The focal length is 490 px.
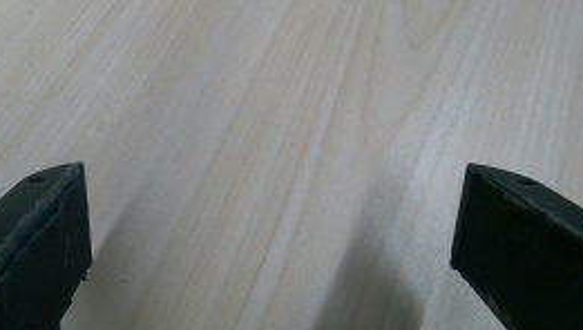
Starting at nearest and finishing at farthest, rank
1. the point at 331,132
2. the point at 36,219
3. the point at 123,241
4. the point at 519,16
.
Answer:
the point at 36,219 < the point at 123,241 < the point at 331,132 < the point at 519,16

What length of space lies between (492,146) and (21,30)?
0.132 metres

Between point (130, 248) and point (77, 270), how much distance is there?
0.025 metres

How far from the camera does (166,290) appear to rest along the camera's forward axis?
10.7 cm

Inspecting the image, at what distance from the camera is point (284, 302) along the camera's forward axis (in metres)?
0.111

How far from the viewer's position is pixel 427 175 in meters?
0.131

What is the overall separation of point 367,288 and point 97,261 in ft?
0.206

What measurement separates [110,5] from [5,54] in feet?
0.104

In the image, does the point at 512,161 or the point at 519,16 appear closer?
the point at 512,161

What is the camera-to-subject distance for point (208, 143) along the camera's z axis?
4.82 inches

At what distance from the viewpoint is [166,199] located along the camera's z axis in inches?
4.51

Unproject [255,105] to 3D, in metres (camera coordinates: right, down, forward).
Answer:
(-0.010, -0.016, 0.129)

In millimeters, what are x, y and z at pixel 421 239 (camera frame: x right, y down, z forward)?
(31, 18, 124)

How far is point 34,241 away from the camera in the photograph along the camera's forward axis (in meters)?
0.066

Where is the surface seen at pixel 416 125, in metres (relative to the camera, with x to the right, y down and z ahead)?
(0.033, -0.011, 0.136)

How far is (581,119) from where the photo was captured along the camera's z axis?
148 millimetres

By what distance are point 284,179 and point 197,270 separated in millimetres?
31

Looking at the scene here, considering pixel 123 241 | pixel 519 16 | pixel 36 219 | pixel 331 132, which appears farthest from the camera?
pixel 519 16

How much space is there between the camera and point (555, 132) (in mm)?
144

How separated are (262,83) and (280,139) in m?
0.017

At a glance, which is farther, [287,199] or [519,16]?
[519,16]

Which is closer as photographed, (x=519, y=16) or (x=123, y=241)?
(x=123, y=241)

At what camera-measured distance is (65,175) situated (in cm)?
8.0
